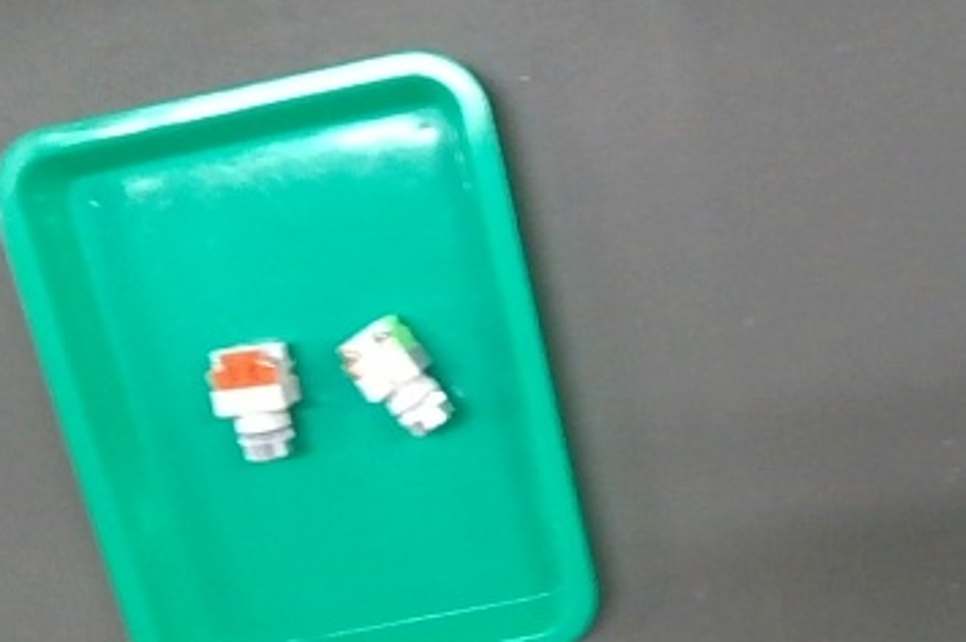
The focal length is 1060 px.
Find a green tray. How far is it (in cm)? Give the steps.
Location: (295, 208)
Edges: (70, 440), (540, 337)
Size in pixels = sqrt((540 - 70)^2 + (440 - 337)^2) = 481 px
True size ≈ 26.3 cm
Depth = focal length * true size / size in pixels = 1060 * 26.3 / 481 = 58.0 cm
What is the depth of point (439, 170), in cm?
56.6
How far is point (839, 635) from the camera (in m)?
0.619
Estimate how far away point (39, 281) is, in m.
0.550
